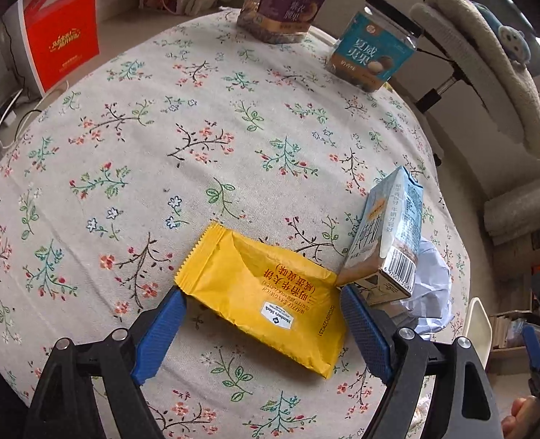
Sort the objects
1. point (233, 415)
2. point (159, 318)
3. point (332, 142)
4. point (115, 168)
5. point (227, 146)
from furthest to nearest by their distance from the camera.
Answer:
point (332, 142)
point (227, 146)
point (115, 168)
point (233, 415)
point (159, 318)

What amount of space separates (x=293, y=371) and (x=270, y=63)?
330 mm

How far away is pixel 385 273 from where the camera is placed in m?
0.115

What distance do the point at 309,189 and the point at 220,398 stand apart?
0.180 meters

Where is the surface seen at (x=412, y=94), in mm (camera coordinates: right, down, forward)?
(777, -686, 904)

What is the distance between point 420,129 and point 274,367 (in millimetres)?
445

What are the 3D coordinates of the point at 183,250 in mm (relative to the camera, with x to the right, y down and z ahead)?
(-57, 20, 140)

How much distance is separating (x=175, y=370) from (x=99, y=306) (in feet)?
0.213

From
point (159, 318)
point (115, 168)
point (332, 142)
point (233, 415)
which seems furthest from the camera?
point (332, 142)

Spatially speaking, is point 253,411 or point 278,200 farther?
point 278,200

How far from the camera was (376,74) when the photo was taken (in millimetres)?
260

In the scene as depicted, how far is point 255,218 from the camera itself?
16.6cm

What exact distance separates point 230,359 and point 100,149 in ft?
0.620

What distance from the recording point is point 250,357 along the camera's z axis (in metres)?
0.130

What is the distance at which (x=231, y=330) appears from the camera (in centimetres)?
13.3

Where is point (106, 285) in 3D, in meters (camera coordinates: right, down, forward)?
(-0.106, 0.042, 0.113)

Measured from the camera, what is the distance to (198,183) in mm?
159

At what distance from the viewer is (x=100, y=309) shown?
0.350ft

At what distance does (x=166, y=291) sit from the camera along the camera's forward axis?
127 mm

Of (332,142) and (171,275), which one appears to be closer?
(171,275)

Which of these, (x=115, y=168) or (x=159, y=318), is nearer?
(x=159, y=318)

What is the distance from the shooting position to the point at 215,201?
0.159m

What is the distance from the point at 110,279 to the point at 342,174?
218 mm
